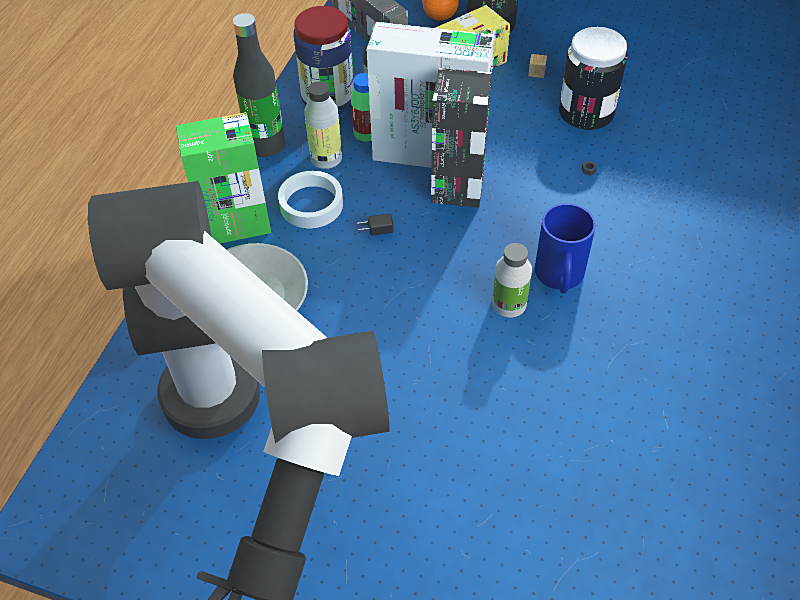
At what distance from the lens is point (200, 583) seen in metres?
1.02

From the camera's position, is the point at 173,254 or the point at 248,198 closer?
the point at 173,254

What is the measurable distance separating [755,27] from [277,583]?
1308 mm

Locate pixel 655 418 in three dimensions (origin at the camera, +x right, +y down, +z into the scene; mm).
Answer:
(317, 147, 1135)

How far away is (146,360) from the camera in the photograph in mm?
1199

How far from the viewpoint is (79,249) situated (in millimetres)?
2350

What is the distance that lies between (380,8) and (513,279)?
59.5 centimetres

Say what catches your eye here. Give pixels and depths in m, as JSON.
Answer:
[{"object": "bottle", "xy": [257, 89], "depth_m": 1.319}]

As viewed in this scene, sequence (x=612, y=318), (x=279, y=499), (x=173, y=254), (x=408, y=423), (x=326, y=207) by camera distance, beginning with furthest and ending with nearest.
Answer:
(x=326, y=207), (x=612, y=318), (x=408, y=423), (x=173, y=254), (x=279, y=499)

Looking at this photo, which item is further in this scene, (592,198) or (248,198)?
(592,198)

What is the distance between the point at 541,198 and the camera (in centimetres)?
136.2

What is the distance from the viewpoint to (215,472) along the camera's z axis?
110.0cm

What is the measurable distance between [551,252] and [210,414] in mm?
485

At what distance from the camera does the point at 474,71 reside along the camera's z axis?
4.051ft

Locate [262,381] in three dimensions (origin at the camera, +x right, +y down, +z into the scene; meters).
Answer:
(-0.125, 0.074, 0.832)

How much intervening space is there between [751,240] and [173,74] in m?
1.97

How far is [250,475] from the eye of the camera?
1097mm

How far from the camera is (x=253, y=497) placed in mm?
1080
